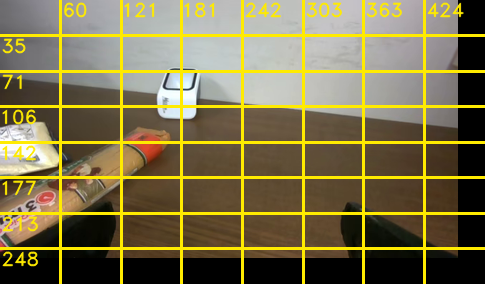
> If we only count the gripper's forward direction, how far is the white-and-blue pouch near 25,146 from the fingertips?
10.3 in
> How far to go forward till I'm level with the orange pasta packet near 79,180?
7.0 in
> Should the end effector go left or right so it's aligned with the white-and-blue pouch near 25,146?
Left
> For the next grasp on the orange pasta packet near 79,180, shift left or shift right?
Left
